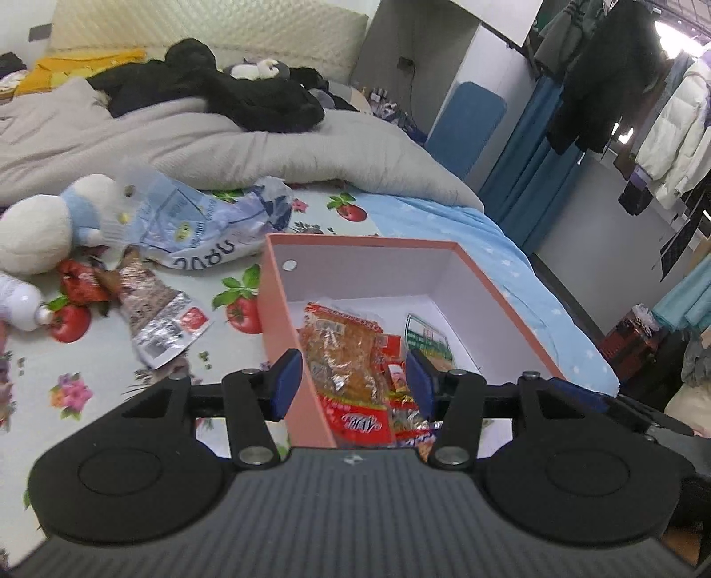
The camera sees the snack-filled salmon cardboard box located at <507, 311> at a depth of 17 inches.
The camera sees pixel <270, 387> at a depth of 4 inches.
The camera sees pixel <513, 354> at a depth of 16 inches.
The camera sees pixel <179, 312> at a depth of 15 inches.
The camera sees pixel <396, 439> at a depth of 13 inches.
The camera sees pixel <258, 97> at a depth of 30 inches.
